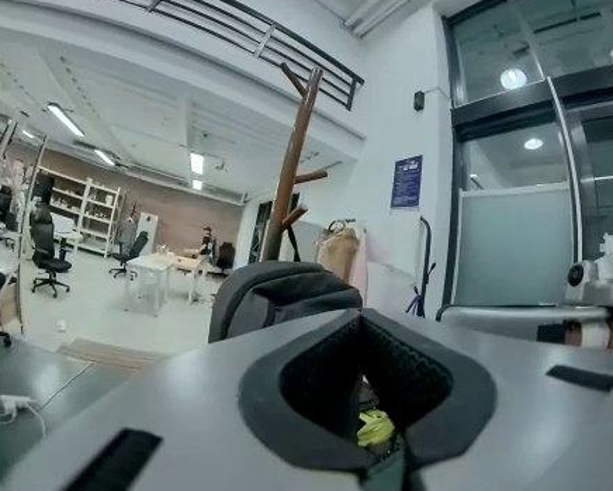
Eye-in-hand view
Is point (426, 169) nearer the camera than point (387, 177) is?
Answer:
Yes.
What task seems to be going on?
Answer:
Unclear; no task is plainly visible
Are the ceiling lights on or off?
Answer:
On
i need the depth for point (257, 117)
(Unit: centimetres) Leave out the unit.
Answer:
182
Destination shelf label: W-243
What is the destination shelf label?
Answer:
The destination shelf label is W-243.
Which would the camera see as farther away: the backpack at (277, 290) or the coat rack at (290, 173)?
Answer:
coat rack
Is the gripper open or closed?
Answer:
Unclear from this view
